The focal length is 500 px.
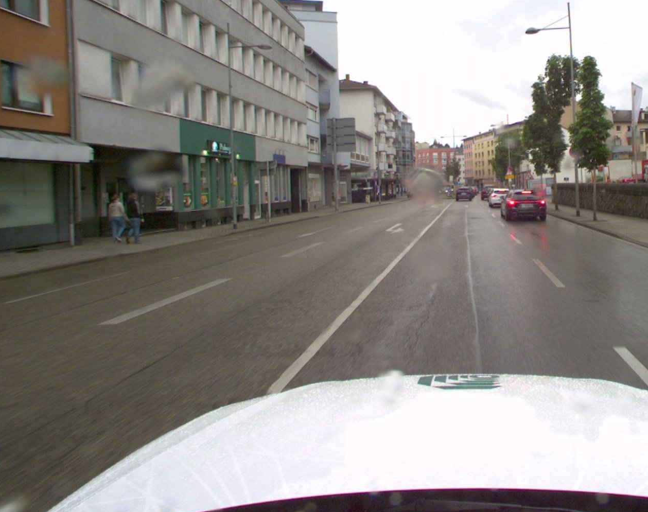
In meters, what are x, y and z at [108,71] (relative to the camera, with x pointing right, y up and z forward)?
(-7.50, 6.69, 19.92)

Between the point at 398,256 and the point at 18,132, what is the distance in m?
12.0

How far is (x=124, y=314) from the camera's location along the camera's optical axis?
7541mm

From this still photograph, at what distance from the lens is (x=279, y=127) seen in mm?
35792

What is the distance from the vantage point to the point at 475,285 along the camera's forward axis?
782 cm

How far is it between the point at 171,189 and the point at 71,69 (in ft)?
23.3

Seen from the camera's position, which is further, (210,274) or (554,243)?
(554,243)

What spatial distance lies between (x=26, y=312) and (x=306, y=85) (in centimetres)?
3620

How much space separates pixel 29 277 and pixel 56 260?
2.36 m

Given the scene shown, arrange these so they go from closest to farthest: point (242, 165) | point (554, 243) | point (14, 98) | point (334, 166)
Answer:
point (554, 243), point (14, 98), point (242, 165), point (334, 166)

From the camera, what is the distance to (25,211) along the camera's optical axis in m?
17.5

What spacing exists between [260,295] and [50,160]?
11491 mm

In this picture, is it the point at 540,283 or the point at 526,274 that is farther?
the point at 526,274

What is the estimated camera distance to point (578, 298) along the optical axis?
6.45 meters

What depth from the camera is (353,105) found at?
6982 centimetres

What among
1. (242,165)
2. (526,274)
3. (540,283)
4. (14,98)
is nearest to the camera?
(540,283)

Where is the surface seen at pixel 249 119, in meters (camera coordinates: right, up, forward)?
(-4.22, 8.21, 31.36)

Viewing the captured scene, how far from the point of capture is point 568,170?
6901 cm

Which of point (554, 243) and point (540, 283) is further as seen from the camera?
point (554, 243)

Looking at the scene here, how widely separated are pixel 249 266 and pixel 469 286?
17.8 feet

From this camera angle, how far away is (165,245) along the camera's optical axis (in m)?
19.9

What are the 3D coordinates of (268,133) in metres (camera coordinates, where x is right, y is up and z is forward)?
(-3.41, 8.07, 34.36)

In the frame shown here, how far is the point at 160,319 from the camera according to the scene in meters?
7.01
